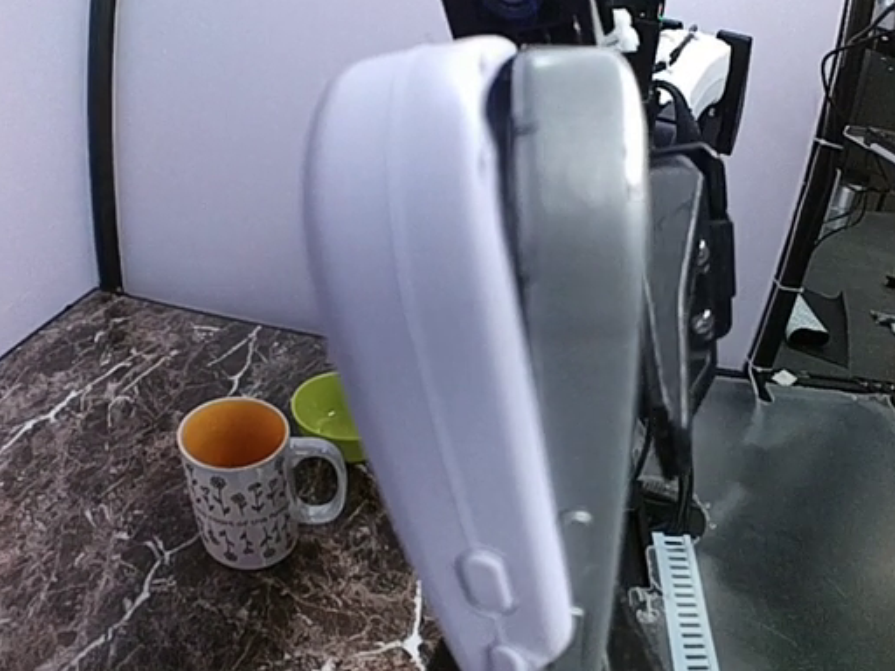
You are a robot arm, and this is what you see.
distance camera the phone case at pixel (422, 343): I'd estimate 0.048 m.
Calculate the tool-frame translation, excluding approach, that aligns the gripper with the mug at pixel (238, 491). The in-plane displacement from the gripper axis to the mug at pixel (238, 491) amounts to 0.208 m to the left and 0.203 m down.
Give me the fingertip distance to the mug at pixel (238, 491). About 0.361 m from the mug at pixel (238, 491).
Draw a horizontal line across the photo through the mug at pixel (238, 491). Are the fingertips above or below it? In the photo, the fingertips are below the mug at pixel (238, 491).
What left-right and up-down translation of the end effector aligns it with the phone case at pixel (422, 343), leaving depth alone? Move the gripper 0.011 m to the left and 0.062 m up.
